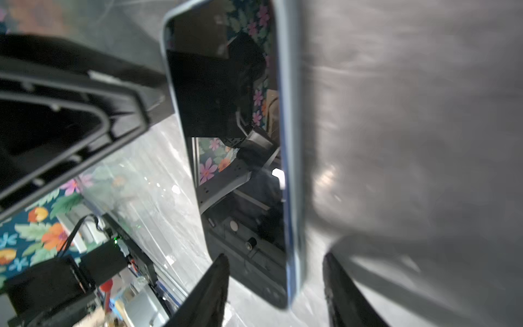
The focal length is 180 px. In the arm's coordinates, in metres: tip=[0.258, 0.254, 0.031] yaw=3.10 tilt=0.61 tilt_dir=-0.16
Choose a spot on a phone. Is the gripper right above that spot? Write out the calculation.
Phone: pixel (231, 42)
Where the gripper would land: (273, 258)
Offset right in the image: about -0.024 m
Offset up in the image: about 0.095 m
Image right, in the arm's axes = (cos(yaw), sin(yaw)) = (cos(3.10), sin(3.10)) = (-0.999, 0.042)
Image up, in the arm's axes = (-sin(yaw), cos(yaw)) = (-0.042, -0.999)
Move = offset right * image right + offset up * image up = -0.024 * (-0.999, 0.042) + 0.095 * (-0.042, -0.999) = (0.020, -0.096) m
Target = tip + move = (0.258, 0.254) + (0.020, -0.096) = (0.278, 0.158) m
Distance to move = sqrt(0.020^2 + (-0.096)^2) = 0.098 m
Lined up (within 0.02 m)? 0.098 >= 0.02, so no
